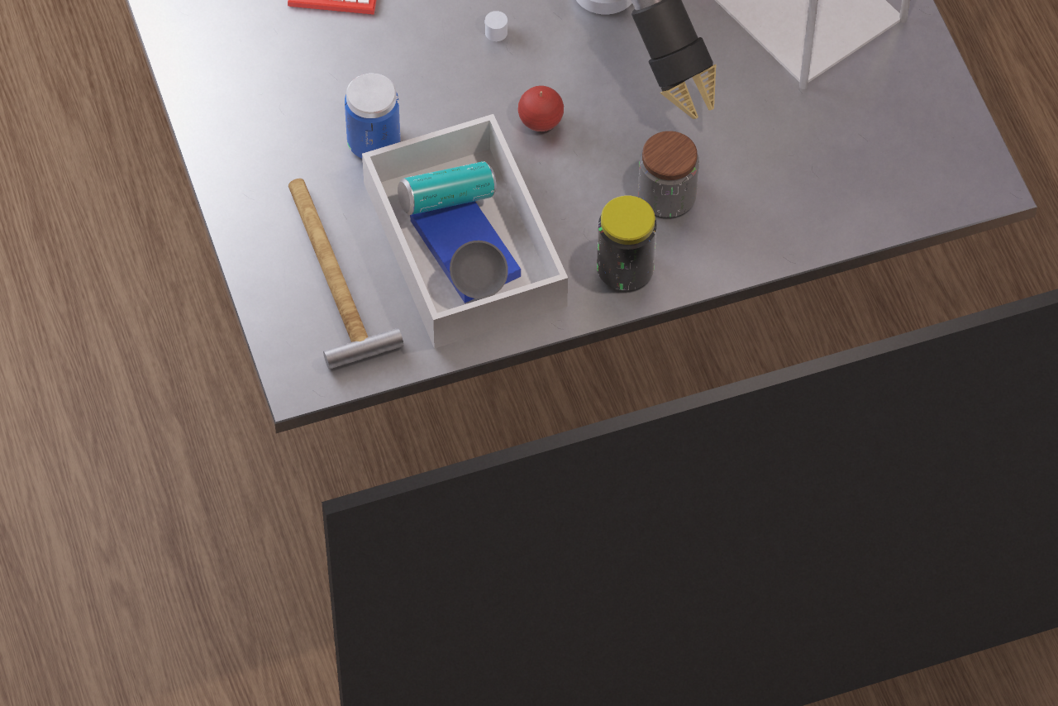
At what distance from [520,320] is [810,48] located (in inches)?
23.30

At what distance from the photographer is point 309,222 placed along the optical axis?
16.441 feet

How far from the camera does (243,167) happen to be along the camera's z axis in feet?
16.702

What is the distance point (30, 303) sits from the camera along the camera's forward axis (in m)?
5.829

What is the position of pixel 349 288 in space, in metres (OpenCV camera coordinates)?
(-0.255, -0.091, 4.981)

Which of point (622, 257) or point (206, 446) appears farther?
point (206, 446)

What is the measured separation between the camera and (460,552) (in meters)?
4.657

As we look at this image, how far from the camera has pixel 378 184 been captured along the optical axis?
498.5cm

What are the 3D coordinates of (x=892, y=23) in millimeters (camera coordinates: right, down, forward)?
(541, -490, 5226)

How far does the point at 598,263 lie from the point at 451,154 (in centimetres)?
28.6

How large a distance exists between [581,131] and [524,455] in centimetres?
77.7

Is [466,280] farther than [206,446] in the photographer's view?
No

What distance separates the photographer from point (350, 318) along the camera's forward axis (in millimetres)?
4925

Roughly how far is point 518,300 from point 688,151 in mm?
329

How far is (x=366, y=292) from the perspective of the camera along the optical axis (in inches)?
196.00

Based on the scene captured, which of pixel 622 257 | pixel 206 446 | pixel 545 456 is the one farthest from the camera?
pixel 206 446

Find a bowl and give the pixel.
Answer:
(478, 269)

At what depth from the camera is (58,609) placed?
217.67 inches
